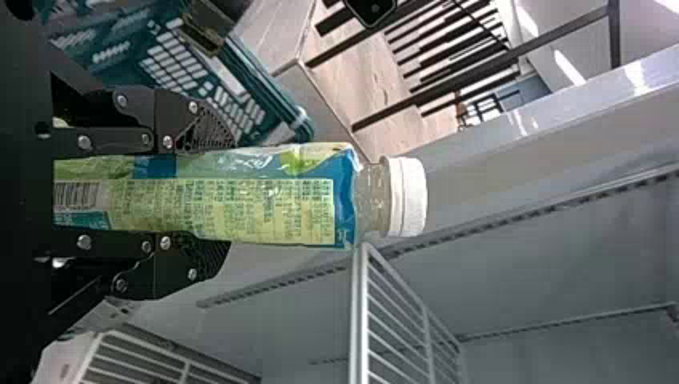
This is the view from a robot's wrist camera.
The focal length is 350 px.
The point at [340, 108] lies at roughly 1154 mm from the camera.
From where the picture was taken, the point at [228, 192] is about 139 mm away.
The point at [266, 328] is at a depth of 549 mm.
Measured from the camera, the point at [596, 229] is 340 mm away.
